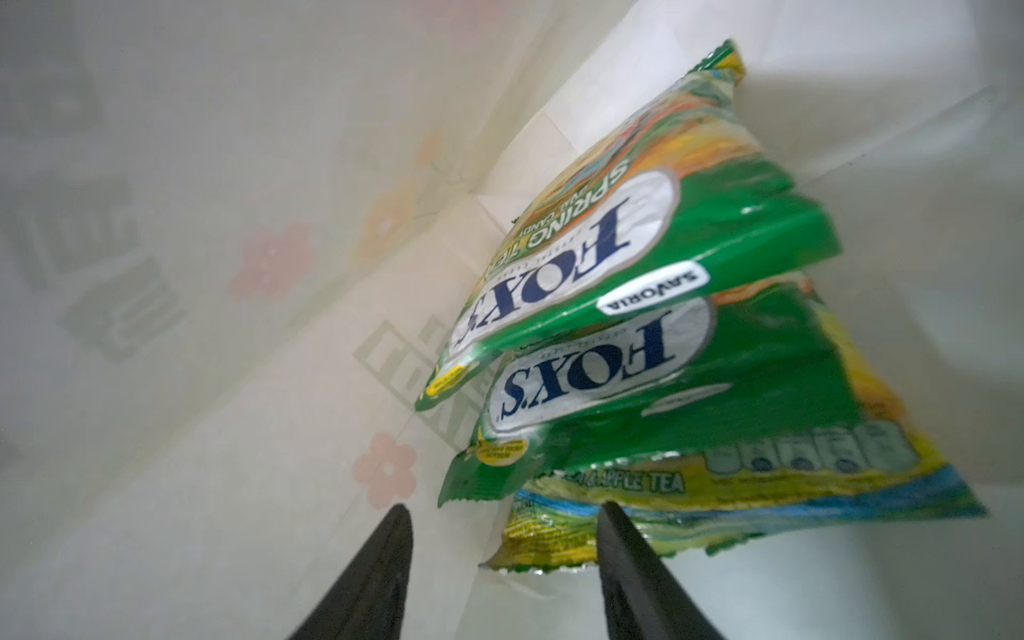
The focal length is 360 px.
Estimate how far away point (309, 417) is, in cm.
13.9
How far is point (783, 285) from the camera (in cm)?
10.2
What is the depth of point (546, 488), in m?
0.14
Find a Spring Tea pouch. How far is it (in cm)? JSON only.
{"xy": [720, 369], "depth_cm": 10.2}
